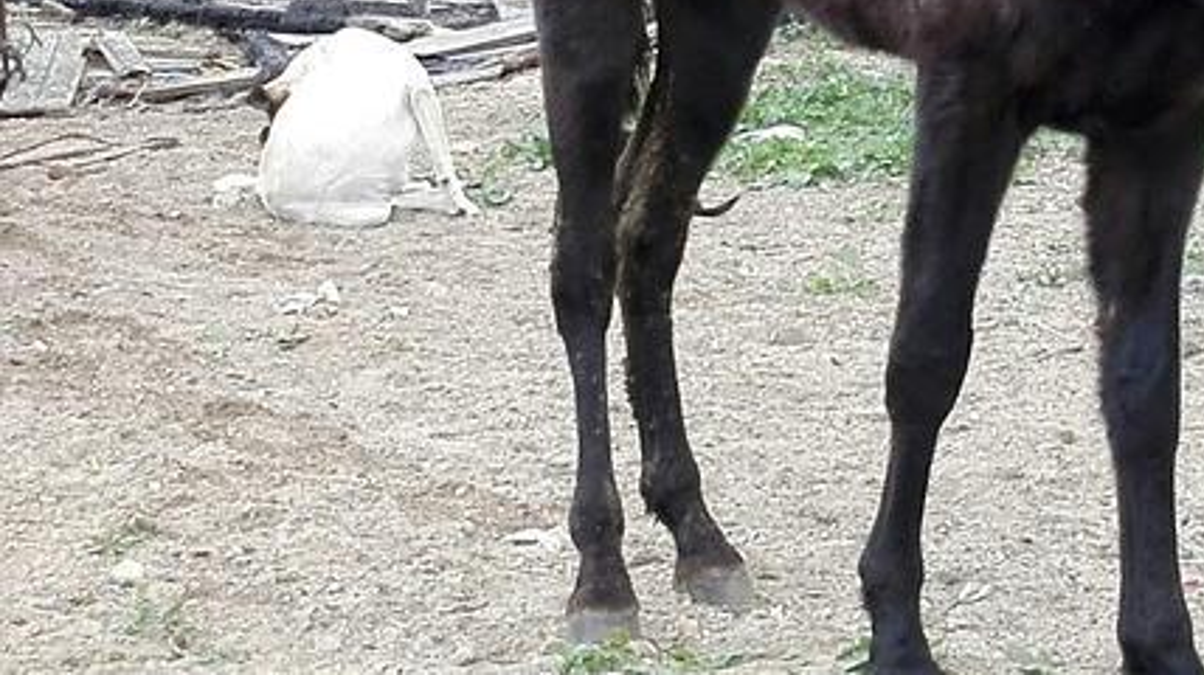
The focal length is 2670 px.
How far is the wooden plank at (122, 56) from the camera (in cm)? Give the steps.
Opposite edges: (104, 30), (137, 76)
Actual size ≈ 26.3 cm
Size in the image = sqrt((137 - 104)^2 + (76 - 30)^2) = 57 px
Depth = focal length * actual size / size in the image = 2670 * 26.3 / 57 = 1231.9 cm
